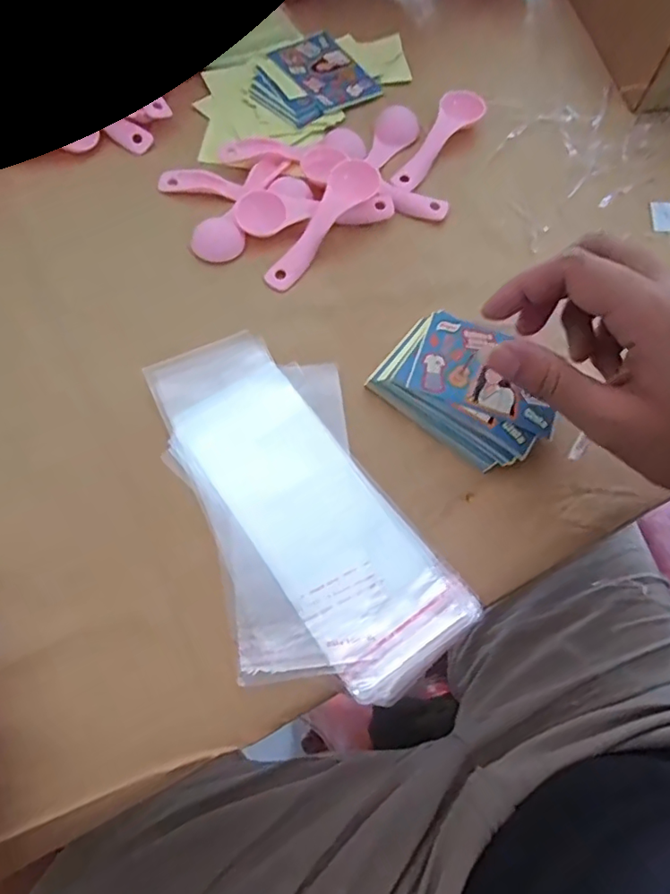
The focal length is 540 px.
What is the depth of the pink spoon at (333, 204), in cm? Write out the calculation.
Edge pixels: (371, 165), (264, 281)
True size parallel to the image plane ≈ 11.1 cm
Size in the image = √((371 − 264)² + (281 − 165)²) = 158 px
Depth = focal length × true size ÷ size in the image = 540 × 11.1 ÷ 158 = 37.9 cm
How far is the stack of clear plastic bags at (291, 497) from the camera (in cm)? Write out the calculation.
Edge pixels: (144, 370), (410, 687)
True size parallel to the image plane ≈ 23.3 cm
Size in the image = √((410 − 144)² + (687 − 370)²) = 414 px
Depth = focal length × true size ÷ size in the image = 540 × 23.3 ÷ 414 = 30.4 cm
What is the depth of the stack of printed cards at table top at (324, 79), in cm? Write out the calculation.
Edge pixels: (254, 101), (357, 63)
True size parallel to the image plane ≈ 9.1 cm
Size in the image = √((357 − 254)² + (101 − 63)²) = 110 px
Depth = focal length × true size ÷ size in the image = 540 × 9.1 ÷ 110 = 44.7 cm
